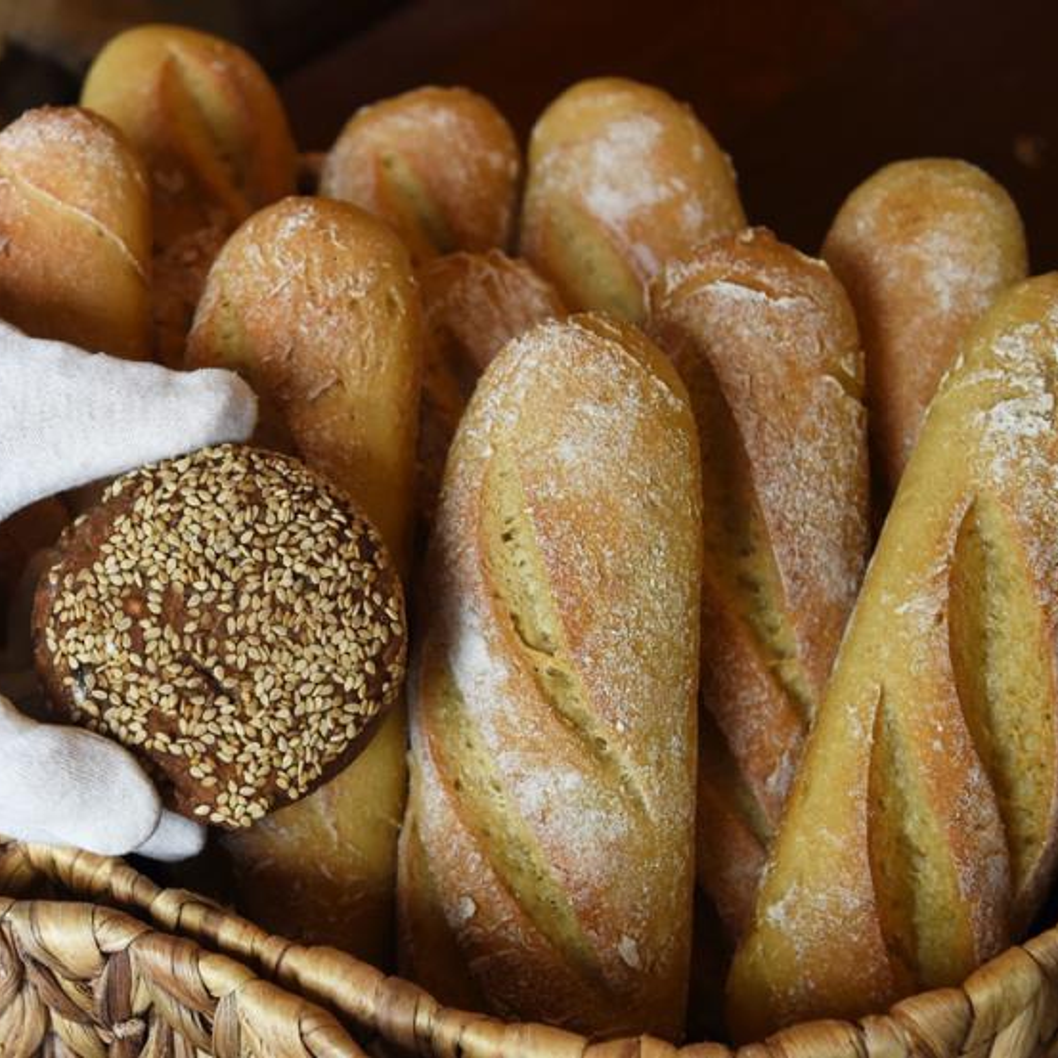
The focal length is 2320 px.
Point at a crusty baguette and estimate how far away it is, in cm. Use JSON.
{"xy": [360, 435], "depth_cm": 62.3}
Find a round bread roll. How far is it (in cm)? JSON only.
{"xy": [222, 626], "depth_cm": 55.8}
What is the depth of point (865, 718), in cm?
58.1
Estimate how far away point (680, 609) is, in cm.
59.5
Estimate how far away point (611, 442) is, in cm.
59.5
